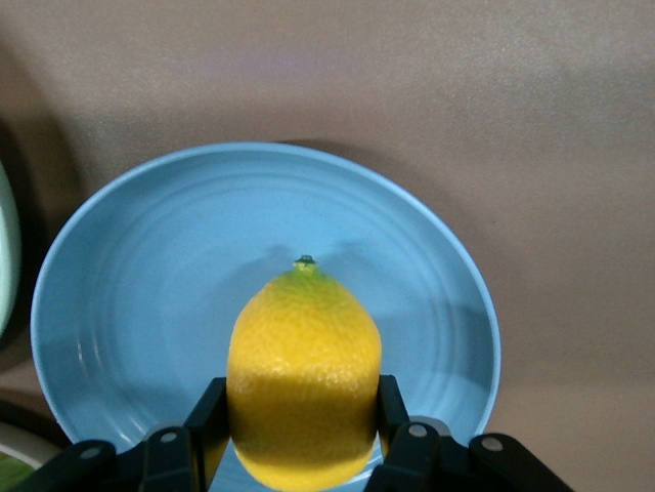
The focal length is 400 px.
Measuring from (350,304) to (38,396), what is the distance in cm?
18.9

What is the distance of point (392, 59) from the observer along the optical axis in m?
0.151

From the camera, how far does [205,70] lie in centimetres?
15.5

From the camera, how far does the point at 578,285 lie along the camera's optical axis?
0.179m

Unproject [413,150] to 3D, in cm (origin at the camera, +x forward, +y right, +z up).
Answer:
(16.2, 3.4, 4.0)

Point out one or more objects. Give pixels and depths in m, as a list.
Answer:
- lemon (304, 369): 0.132 m
- blue plate (154, 297): 0.178 m

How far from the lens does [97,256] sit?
0.166m

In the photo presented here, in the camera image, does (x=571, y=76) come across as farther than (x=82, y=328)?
No

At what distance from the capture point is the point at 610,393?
0.649 feet

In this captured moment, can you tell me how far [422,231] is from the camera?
6.12 inches

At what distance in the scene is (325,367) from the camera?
0.435 feet

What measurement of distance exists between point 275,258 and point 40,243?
4.39 inches

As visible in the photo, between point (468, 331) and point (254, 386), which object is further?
point (468, 331)

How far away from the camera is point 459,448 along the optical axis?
11.2cm

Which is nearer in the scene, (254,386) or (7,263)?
(254,386)

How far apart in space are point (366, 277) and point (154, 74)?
0.119m

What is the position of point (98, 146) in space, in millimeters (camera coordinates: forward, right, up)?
(166, -98, 43)

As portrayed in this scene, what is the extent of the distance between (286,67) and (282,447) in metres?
0.138
